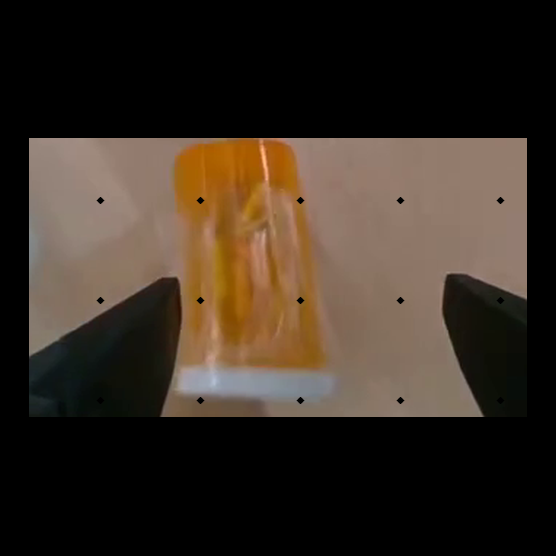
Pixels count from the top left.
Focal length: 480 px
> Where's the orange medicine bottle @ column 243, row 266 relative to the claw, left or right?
left
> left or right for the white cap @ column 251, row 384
left
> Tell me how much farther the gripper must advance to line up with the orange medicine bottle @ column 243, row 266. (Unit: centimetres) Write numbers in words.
two centimetres
